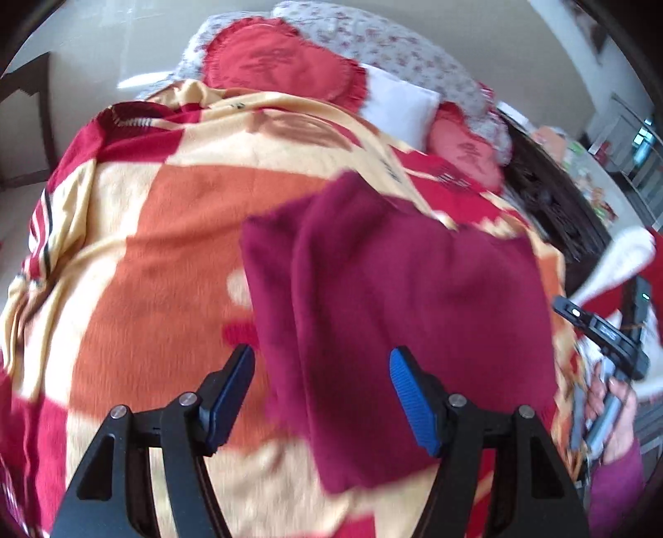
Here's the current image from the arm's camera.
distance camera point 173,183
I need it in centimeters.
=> Roughly 19 centimeters.
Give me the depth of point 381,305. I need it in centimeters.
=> 19 centimeters.
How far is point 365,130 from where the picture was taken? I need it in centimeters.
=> It's 36 centimeters away.
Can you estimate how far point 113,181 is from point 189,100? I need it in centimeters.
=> Close to 21 centimeters.
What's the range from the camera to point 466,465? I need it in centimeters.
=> Maybe 4 centimeters.
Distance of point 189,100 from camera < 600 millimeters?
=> yep
